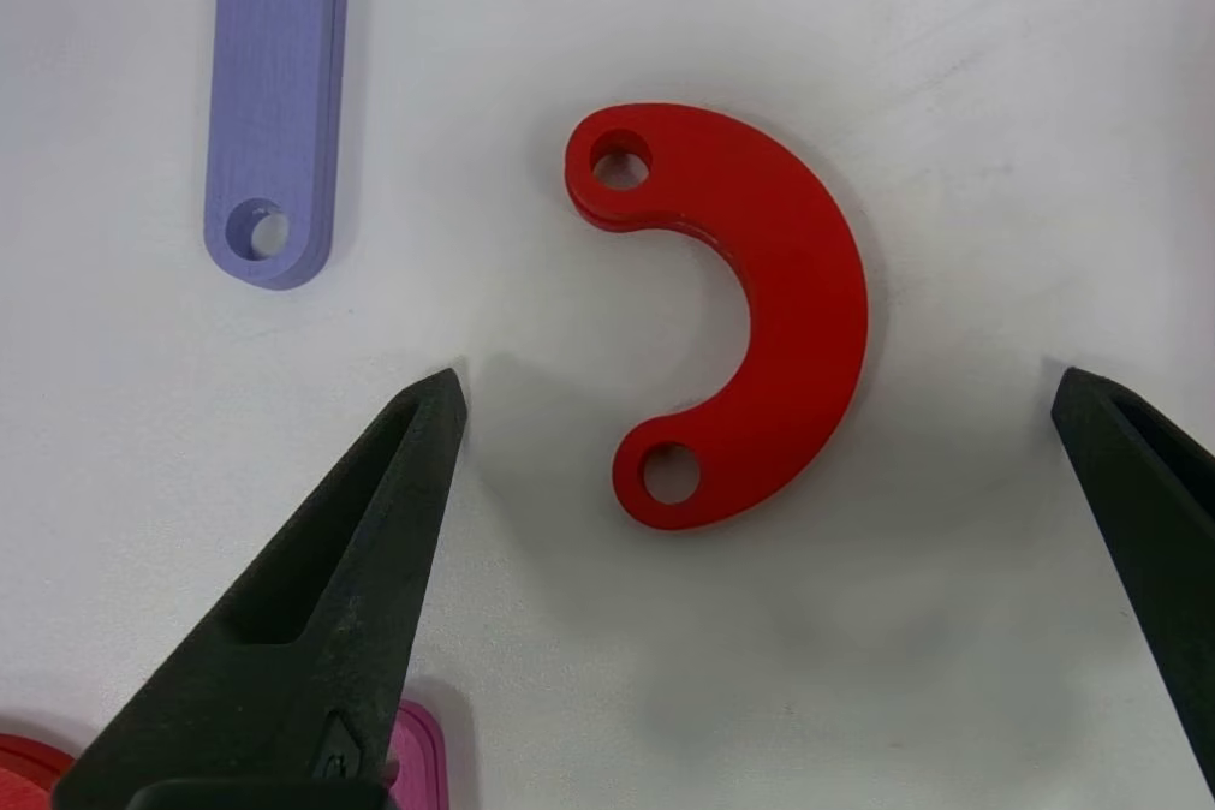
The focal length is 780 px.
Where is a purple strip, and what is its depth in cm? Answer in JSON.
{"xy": [269, 144], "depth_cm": 12.4}
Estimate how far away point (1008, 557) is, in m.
0.12
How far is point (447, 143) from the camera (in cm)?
13.1
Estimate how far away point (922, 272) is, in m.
0.13
